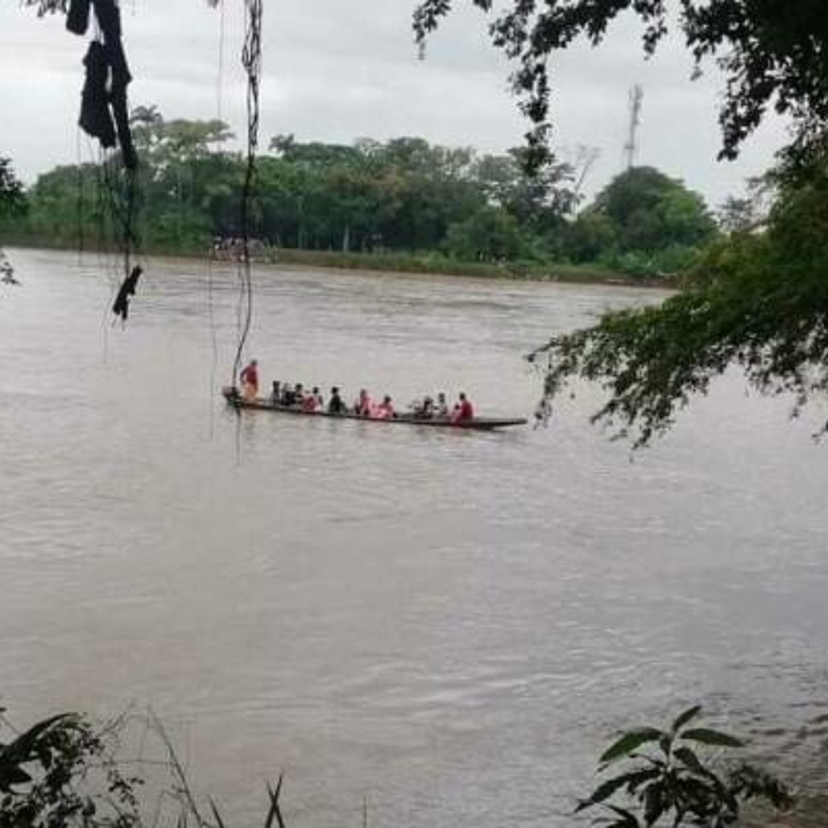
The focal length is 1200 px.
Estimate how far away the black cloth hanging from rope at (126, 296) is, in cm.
240.8
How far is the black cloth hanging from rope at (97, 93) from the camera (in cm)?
225.4
